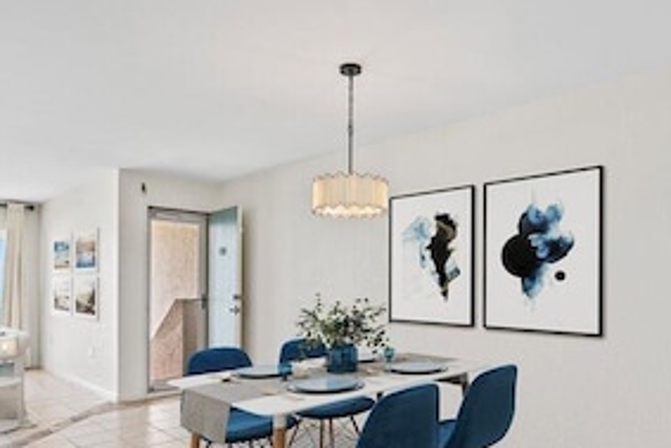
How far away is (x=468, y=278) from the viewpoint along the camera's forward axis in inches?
147

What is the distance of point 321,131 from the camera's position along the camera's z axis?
4.26 m

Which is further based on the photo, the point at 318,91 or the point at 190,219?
the point at 190,219

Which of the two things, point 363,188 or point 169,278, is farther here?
point 169,278

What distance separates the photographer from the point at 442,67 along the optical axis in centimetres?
302

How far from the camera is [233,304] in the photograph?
5803mm

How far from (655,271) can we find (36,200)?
24.7 feet

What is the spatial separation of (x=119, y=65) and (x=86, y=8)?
612 millimetres

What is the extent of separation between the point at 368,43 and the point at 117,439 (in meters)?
3.52

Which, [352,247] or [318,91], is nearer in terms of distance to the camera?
[318,91]

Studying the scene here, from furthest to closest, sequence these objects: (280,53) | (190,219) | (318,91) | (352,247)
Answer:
(190,219) > (352,247) > (318,91) > (280,53)

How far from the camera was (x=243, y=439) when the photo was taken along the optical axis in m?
2.78

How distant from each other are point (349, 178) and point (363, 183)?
8 cm

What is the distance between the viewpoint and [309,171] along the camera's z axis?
5125 mm

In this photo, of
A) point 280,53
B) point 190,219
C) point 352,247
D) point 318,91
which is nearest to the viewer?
point 280,53

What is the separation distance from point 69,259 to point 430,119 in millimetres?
4901

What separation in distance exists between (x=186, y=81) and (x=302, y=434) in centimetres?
281

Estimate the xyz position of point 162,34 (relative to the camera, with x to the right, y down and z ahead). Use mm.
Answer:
(-772, -835, 2737)

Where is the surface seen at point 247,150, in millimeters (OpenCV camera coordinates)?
(-710, -573, 4877)

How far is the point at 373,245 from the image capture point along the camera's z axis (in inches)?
176

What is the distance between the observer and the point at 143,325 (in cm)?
580

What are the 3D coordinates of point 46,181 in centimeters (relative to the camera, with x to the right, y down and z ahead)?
(-312, -40, 644)

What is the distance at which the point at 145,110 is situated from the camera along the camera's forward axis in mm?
3876
